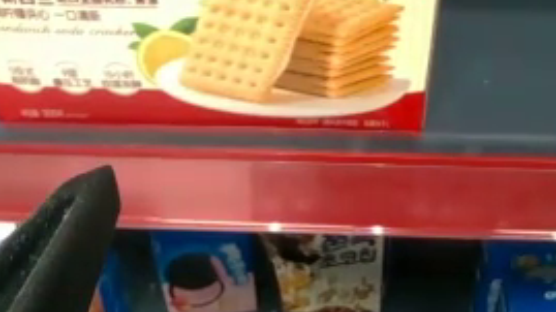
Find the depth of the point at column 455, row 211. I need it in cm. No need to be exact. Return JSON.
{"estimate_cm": 32}
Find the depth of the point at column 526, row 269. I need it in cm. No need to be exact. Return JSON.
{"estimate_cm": 62}
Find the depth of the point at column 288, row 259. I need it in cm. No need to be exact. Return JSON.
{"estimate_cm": 70}
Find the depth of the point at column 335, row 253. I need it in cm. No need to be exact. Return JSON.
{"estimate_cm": 68}
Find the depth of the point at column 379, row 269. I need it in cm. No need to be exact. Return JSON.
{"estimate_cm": 68}
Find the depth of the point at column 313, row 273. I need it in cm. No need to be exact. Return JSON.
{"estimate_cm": 70}
